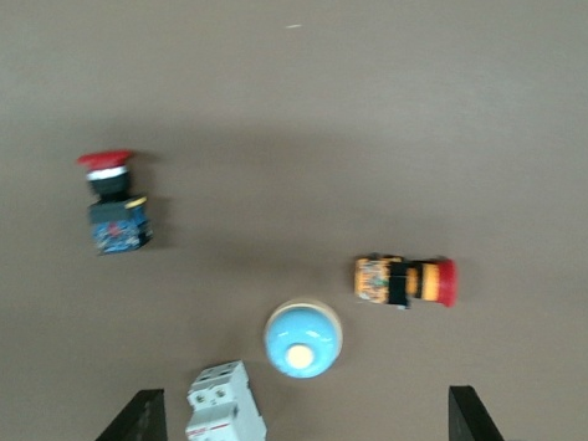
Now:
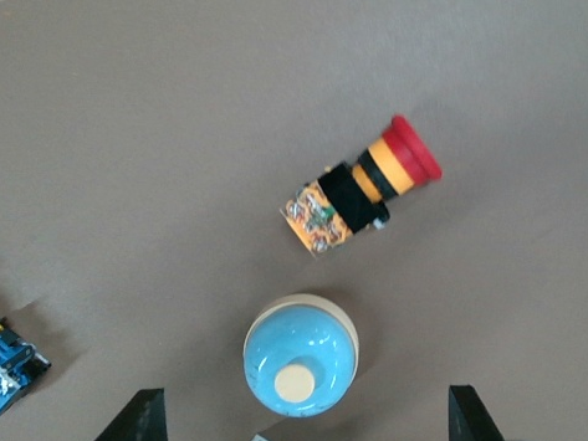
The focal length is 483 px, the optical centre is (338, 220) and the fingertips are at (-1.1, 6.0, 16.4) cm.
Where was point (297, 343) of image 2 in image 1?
[313, 335]
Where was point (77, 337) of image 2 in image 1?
[180, 235]
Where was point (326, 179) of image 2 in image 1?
[395, 265]
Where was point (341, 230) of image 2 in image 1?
[381, 296]
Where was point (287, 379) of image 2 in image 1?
[297, 352]
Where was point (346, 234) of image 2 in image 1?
[382, 300]
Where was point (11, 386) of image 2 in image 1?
[131, 244]
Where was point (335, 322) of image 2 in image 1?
[336, 334]
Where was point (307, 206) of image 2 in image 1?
[375, 272]
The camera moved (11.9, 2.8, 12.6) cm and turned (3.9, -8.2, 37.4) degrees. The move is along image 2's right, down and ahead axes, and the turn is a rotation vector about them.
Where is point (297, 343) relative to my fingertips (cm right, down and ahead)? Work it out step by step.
Match in image 1: (313, 335)
Lens distortion: small
Without the rotation = (313, 335) rotated by (-3.9, 8.2, -37.4) degrees = (466, 339)
Shift in x = 466 - 297 = 169 px
Pixels from centre = 466 - 338 = 128 px
Depth = (focal length * move right - pixels from centre * move ahead) / shift = (483 * 11.9 - 128 * 12.6) / 169 = (5747.7 - 1612.8) / 169 = 4134.9 / 169 = 24.5 cm
Right of the camera = (x - centre x) * depth / focal length = (297 - 338) * 24.5 / 483 = -2.1 cm
Down from the camera = (y - centre y) * depth / focal length = (343 - 220) * 24.5 / 483 = 6.2 cm
From the fingertips = (right, down, depth) - fingertips = (-2.1, 6.2, 24.5) - (-1.1, 6.0, 16.4) = (-1.0, 0.2, 8.1) cm
Would the fingertips close on that exact spot? no
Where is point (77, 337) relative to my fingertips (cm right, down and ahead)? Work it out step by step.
Match in image 1: (180, 235)
Lens distortion: small
Without the rotation = (180, 235) rotated by (-3.9, 8.2, -37.4) degrees = (298, 335)
Shift in x = 298 - 77 = 221 px
Pixels from centre = 298 - 338 = -40 px
Depth = (focal length * move right - pixels from centre * move ahead) / shift = (483 * 11.9 - (-40) * 12.6) / 221 = (5747.7 - (-504)) / 221 = 6251.7 / 221 = 28.3 cm
Right of the camera = (x - centre x) * depth / focal length = (77 - 338) * 28.3 / 483 = -15.3 cm
Down from the camera = (y - centre y) * depth / focal length = (337 - 220) * 28.3 / 483 = 6.9 cm
From the fingertips = (right, down, depth) - fingertips = (-15.3, 6.9, 28.3) - (-1.1, 6.0, 16.4) = (-14.2, 0.9, 11.9) cm
Would the fingertips close on that exact spot? no
